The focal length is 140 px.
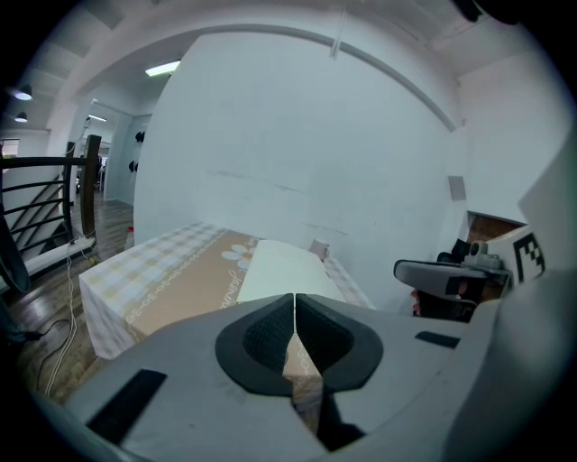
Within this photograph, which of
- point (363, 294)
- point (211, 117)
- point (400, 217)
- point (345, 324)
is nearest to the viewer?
point (345, 324)

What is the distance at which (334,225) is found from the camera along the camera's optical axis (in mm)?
732

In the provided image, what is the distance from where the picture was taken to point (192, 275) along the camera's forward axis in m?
0.297

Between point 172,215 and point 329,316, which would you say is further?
point 172,215

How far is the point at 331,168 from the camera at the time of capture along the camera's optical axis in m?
0.659

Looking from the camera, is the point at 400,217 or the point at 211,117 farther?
the point at 400,217

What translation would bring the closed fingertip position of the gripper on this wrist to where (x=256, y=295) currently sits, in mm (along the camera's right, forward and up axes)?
(-72, 124, -70)

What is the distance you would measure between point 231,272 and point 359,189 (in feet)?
2.405

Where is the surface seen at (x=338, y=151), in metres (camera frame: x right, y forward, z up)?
(0.250, 0.639, 0.412)

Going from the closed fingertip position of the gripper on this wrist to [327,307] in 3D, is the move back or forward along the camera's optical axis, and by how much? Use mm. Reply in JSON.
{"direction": "back", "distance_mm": 34}

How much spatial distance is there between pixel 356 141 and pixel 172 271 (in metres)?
0.961

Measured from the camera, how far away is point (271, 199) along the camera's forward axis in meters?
0.676

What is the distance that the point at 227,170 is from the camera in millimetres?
623

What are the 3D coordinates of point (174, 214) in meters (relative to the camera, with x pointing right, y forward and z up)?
(-0.678, 0.646, 0.086)

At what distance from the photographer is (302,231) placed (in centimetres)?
72.5

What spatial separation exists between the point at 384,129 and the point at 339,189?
0.507m

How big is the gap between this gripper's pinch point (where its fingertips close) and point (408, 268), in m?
0.128

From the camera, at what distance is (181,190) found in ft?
2.039

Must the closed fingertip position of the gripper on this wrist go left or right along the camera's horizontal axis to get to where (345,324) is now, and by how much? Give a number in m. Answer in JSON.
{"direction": "right", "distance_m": 0.018}

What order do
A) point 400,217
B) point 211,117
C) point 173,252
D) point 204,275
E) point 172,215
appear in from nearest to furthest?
1. point 204,275
2. point 173,252
3. point 211,117
4. point 172,215
5. point 400,217

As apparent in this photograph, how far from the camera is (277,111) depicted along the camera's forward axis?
56.8 centimetres

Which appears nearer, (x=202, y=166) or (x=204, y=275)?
(x=204, y=275)

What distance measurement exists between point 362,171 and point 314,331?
2.651 feet

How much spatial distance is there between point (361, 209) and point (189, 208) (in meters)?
0.965

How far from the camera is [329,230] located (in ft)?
2.417

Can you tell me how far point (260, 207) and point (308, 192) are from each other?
0.859 feet

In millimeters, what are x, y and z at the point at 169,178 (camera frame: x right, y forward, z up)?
(-692, 596, 291)
